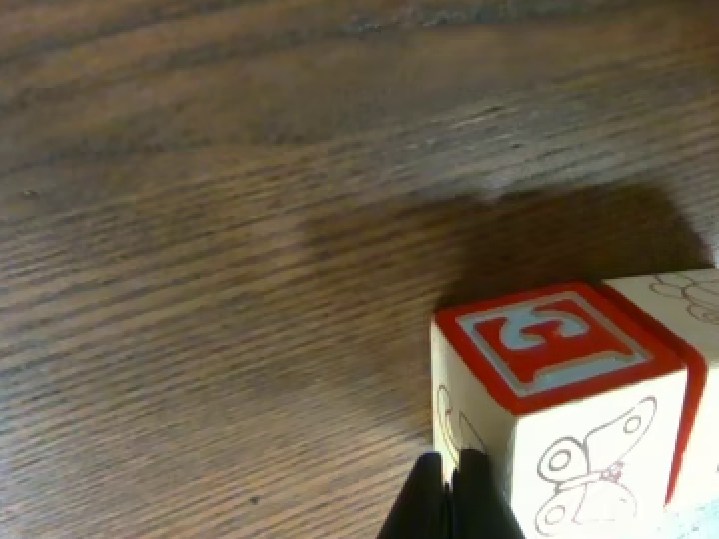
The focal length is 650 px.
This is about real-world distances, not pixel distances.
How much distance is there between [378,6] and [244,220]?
3.5 centimetres

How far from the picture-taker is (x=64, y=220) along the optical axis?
3.55 inches

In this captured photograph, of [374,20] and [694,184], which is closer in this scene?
[374,20]

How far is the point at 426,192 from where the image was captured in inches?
3.98

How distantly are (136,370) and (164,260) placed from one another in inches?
0.70

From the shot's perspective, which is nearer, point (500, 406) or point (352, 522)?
point (500, 406)

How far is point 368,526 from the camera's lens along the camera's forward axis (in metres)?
0.12

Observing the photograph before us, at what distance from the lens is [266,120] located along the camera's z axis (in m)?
0.09

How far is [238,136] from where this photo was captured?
0.09 metres

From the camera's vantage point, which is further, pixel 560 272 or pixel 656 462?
pixel 560 272

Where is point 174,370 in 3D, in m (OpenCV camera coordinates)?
(-0.027, 0.015, 0.102)

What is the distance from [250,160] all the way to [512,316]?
4.8cm

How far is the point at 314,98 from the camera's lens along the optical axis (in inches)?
3.59

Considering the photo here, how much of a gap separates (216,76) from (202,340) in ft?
0.13

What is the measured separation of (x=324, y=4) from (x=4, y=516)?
0.288ft

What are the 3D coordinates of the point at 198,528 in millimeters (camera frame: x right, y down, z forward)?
(-26, 44, 115)

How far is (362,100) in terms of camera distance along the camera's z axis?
0.305ft

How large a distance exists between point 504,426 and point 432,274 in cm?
3.0

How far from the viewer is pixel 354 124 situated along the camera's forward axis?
0.308 feet

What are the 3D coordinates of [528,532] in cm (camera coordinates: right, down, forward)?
(2.4, 3.8, 9.1)

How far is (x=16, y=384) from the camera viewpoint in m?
0.10
